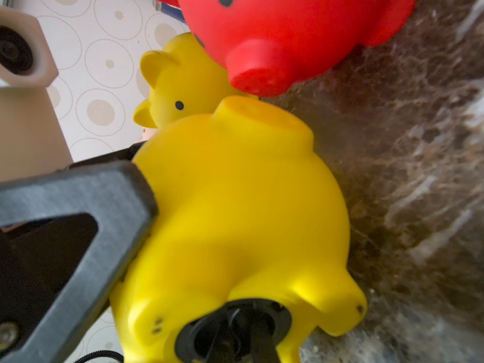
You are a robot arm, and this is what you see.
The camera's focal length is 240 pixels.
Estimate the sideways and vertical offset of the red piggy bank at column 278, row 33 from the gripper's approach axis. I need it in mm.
13 mm to the right, 99 mm up

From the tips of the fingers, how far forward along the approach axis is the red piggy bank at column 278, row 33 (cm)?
4.6 cm

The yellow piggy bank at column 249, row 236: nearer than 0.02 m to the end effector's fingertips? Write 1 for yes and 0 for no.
0

